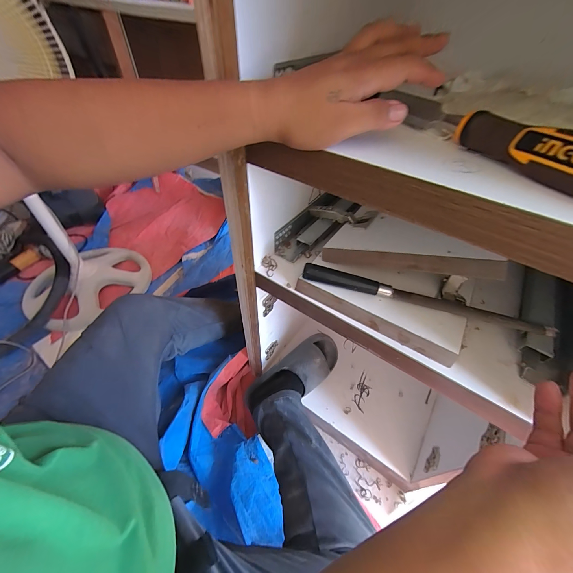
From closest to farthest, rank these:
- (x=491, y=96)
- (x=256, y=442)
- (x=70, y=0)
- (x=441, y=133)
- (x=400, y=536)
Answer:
(x=400, y=536) → (x=441, y=133) → (x=491, y=96) → (x=256, y=442) → (x=70, y=0)

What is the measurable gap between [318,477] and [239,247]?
407mm

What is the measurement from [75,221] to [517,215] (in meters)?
1.576

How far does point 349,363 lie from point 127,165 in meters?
0.718

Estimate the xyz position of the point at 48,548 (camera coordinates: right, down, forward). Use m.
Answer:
(-0.156, 0.172, 0.174)

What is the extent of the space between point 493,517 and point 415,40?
344 mm

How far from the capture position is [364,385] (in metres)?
0.740

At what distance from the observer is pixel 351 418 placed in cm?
68.5

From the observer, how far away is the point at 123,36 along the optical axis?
4.551 ft

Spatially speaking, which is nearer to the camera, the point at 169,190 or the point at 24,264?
the point at 24,264

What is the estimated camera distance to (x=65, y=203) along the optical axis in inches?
44.90

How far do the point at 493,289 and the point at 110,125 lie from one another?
1.743 feet

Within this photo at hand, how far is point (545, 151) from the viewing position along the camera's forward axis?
0.199 meters

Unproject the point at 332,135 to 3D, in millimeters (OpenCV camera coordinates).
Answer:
(39, -128, 224)

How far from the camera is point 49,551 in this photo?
0.173m

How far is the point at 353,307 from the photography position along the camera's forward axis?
0.375 m

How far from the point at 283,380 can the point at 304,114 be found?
0.572 metres

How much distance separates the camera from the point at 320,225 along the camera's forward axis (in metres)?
0.484

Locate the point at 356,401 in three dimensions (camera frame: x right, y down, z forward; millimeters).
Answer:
(189, 309, 713)

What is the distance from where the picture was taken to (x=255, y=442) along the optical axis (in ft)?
2.157

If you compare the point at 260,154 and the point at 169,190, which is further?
the point at 169,190

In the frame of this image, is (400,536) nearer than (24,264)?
Yes

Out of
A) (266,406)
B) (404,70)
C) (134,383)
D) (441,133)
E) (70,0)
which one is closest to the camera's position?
(404,70)
